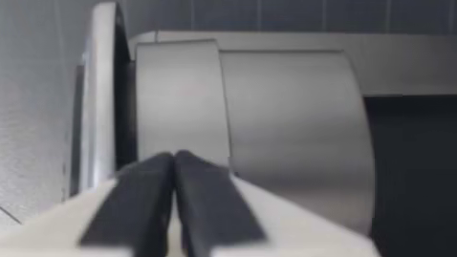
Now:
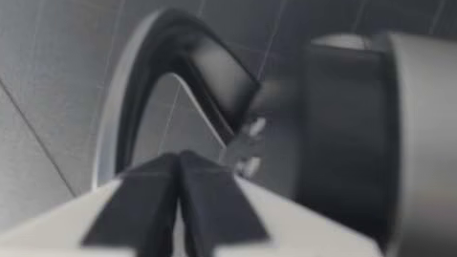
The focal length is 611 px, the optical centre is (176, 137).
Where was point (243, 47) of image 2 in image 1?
hidden
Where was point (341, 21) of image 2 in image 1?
[180, 9]
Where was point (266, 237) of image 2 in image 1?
on the gripper
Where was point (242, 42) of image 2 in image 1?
hidden
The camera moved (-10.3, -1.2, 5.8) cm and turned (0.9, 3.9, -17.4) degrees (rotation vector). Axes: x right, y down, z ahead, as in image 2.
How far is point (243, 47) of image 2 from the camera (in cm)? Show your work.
In image 1: hidden, so can't triangulate
Depth ≈ 39.0 cm
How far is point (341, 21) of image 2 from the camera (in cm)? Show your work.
In image 1: (180, 9)
Lens distortion: small
Corrected for the turn = (180, 9) rotated by (-0.9, -3.9, 17.4) degrees = (176, 20)
Shift in x = 176 - 341 = -165 px
Pixels from centre = 176 - 176 = 0 px
Depth = (focal length · move right - pixels from centre · move ahead) / shift = (611 · (-10.3) - 0 · 5.8) / (-165) = (-6293.3 - 0) / (-165) = -6293.3 / (-165) = 38.1 cm
